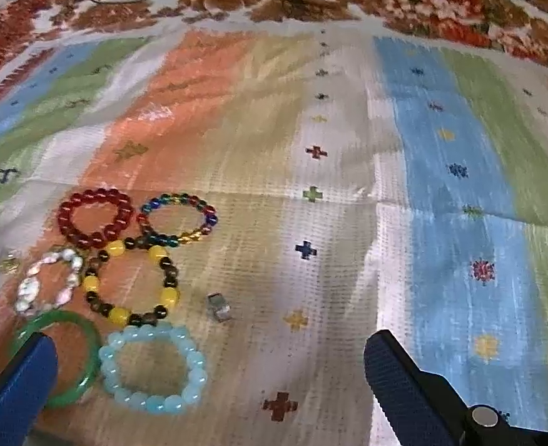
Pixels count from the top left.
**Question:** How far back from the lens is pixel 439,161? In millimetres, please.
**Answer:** Around 344 millimeters.

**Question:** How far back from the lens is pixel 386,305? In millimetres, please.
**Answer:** Around 244 millimeters.

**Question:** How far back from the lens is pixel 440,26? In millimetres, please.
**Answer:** Around 608 millimeters.

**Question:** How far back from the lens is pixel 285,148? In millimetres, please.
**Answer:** Around 360 millimeters.

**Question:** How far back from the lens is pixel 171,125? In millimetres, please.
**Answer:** Around 399 millimeters.

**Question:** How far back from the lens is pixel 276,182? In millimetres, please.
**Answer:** Around 327 millimeters.

